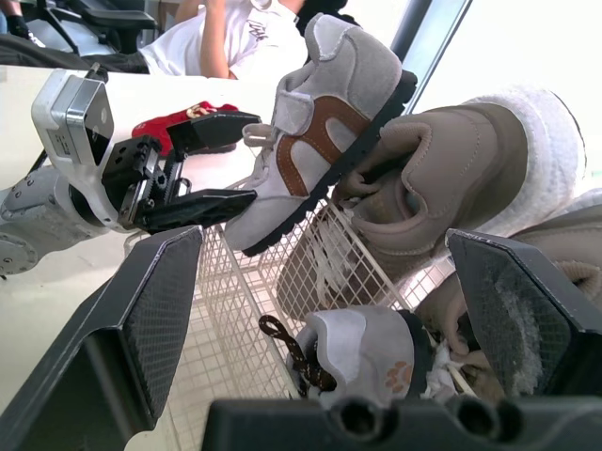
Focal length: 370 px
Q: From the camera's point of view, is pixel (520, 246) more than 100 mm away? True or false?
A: false
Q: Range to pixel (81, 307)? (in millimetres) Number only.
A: 64
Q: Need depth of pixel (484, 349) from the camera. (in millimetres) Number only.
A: 85
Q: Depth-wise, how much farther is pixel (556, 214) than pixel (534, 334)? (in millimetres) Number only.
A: 113
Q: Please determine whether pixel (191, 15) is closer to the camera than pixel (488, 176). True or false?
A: false
